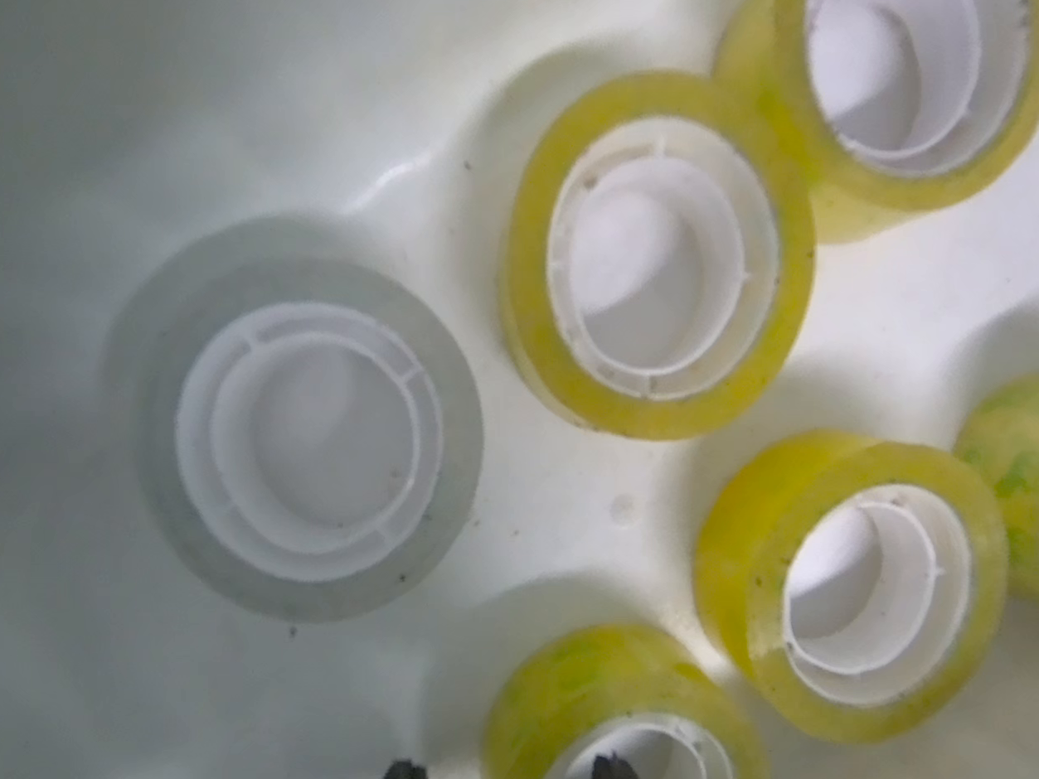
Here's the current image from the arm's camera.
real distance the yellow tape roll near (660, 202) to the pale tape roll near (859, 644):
89 millimeters
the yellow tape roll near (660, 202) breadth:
47 millimeters
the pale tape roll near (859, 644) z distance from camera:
111 millimeters
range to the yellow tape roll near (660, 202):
97 millimeters
